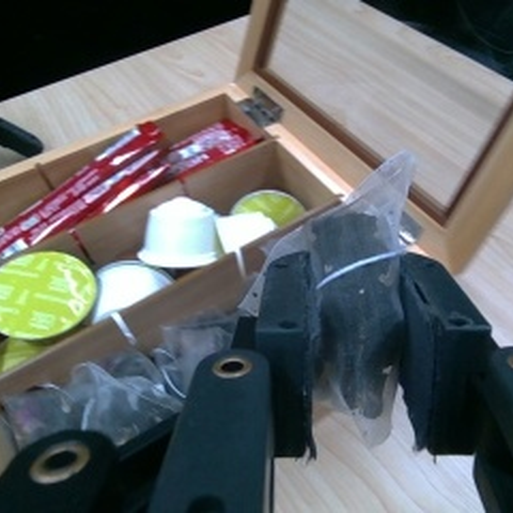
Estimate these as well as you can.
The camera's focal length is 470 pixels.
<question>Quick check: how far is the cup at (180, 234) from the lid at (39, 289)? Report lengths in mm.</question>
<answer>That's roughly 77 mm.</answer>
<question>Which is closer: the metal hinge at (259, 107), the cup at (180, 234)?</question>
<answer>That would be the cup.</answer>
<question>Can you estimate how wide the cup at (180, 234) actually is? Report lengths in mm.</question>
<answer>roughly 39 mm</answer>
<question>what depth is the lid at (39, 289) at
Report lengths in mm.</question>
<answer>240 mm or so.</answer>
